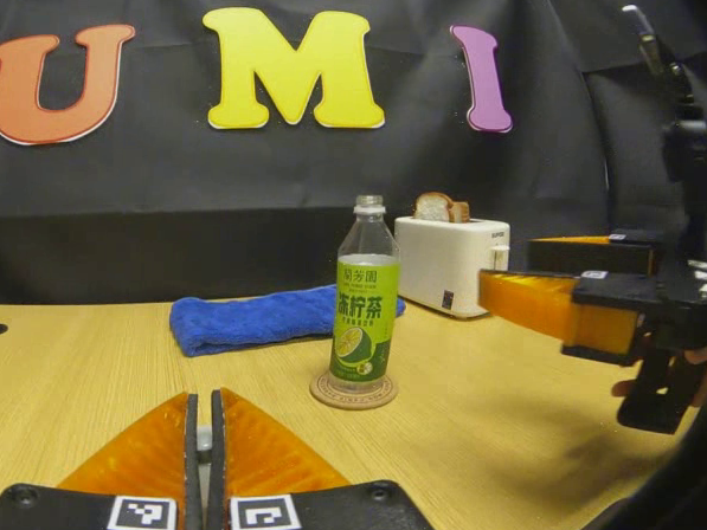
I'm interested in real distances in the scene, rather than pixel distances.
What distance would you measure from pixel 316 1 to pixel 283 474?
0.870 m

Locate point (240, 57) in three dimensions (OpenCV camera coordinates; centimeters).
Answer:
(-17.6, -44.4, 59.2)

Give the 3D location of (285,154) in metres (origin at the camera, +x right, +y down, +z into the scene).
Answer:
(-0.113, -0.226, 0.651)

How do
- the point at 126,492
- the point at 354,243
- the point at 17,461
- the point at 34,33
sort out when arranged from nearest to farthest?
the point at 126,492
the point at 17,461
the point at 354,243
the point at 34,33

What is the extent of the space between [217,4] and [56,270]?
0.691m

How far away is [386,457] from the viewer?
265 mm

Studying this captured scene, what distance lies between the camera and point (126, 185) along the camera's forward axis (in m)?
0.548

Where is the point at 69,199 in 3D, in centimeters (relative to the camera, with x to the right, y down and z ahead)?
(-48.2, -13.0, 50.8)

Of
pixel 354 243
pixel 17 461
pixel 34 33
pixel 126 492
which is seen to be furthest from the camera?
pixel 34 33

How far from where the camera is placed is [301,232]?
0.685m

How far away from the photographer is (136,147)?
0.548 m

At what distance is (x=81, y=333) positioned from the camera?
42.7cm

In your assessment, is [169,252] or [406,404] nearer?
[406,404]

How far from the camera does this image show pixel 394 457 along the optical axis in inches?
10.46

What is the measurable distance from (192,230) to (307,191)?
22.3 cm

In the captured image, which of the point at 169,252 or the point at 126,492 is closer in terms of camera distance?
the point at 126,492

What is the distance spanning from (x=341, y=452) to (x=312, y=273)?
1.556 feet

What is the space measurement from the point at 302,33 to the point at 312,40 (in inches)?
1.01

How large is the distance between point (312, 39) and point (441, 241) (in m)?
0.498

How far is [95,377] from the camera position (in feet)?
1.058

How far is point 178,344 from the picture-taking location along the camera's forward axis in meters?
0.449

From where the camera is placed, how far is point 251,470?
9.1cm
